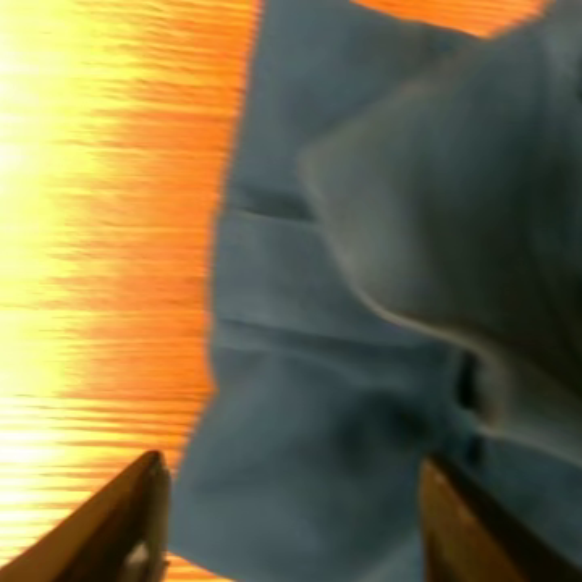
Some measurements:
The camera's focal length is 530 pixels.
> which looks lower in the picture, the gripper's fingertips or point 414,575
point 414,575
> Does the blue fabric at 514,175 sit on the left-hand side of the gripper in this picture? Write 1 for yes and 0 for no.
0
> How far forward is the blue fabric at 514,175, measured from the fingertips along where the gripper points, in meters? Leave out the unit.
0.154
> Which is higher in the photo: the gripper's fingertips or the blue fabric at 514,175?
the blue fabric at 514,175
